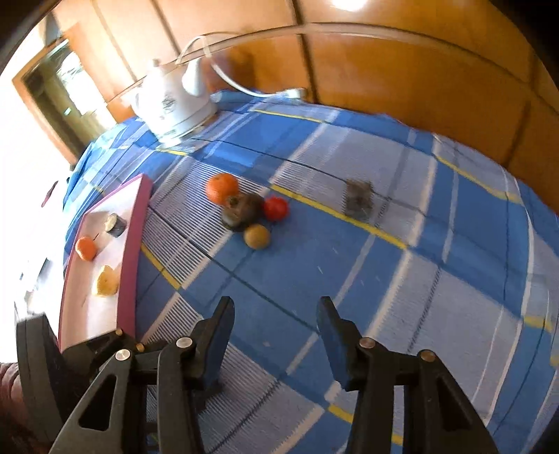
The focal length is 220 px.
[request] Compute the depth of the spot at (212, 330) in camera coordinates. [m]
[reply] Around 0.085m.
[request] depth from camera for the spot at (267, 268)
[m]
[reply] Around 0.201m.
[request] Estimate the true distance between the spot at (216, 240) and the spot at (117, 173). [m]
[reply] Around 0.390m.
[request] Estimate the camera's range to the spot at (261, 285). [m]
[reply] Around 0.194m.
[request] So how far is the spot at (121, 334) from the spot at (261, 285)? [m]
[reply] Around 0.145m.
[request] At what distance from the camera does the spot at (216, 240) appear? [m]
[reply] Around 0.229m.
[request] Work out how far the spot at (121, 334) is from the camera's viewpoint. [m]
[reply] Around 0.149m.
